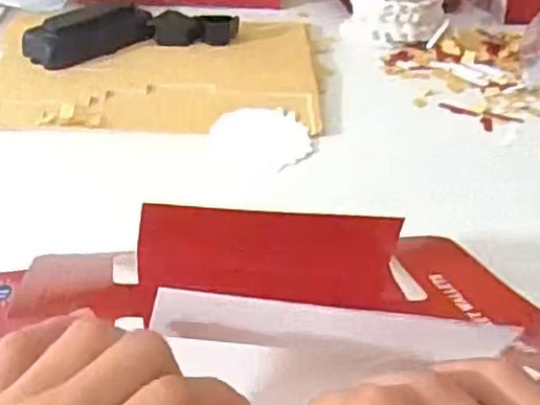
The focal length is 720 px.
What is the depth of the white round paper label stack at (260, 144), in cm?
50.4
